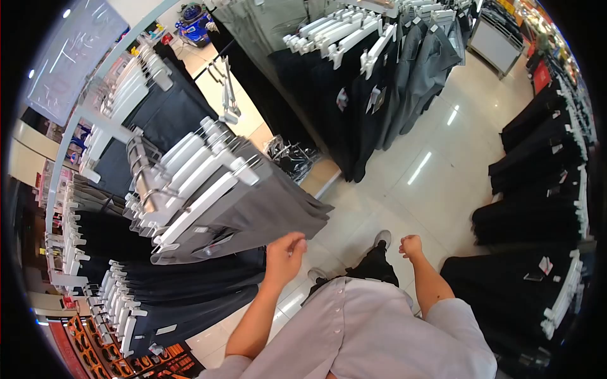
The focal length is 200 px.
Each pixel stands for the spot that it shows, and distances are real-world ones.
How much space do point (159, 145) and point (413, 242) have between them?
76.1 cm

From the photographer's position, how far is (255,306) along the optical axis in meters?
0.32

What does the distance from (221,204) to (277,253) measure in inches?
5.40

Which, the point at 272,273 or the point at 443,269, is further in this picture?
the point at 443,269

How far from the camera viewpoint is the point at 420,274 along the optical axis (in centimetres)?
41.7

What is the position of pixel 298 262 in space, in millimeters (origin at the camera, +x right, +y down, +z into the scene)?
(-12, 139, 354)

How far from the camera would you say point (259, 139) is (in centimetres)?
148.7

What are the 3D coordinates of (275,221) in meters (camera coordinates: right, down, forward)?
(-0.089, 0.092, 0.573)

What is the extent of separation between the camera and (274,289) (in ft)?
1.09

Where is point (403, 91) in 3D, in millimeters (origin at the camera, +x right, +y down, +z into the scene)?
(462, -461, 733)

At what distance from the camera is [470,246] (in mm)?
1086

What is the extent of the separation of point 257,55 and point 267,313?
67.3 centimetres

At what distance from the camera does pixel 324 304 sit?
0.38m

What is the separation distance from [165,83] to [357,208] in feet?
4.33

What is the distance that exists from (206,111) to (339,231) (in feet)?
3.77

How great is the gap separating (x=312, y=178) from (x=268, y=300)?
3.783 feet

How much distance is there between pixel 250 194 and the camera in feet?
1.20

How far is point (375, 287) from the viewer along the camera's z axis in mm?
402

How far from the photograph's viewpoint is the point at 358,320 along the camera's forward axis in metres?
0.28
